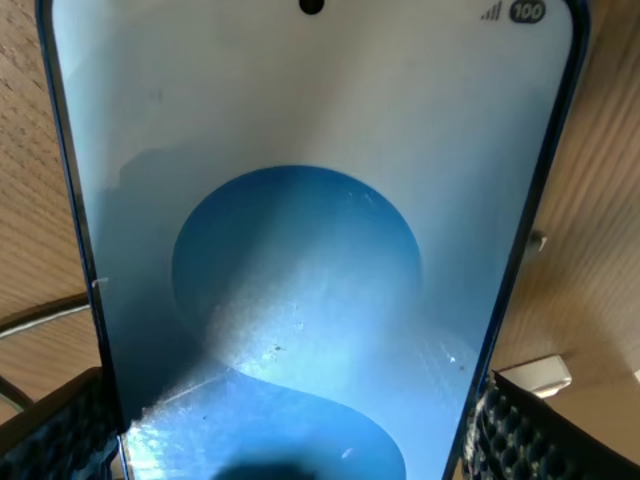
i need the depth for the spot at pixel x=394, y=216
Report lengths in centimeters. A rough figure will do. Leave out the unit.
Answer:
7
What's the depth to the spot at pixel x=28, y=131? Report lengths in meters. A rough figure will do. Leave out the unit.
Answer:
0.09
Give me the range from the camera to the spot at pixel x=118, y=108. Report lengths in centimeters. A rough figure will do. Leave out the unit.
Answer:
6
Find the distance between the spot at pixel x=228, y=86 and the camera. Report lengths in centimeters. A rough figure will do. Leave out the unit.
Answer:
6
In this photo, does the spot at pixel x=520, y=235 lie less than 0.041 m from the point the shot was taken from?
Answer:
no
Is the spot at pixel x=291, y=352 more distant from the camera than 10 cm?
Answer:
no
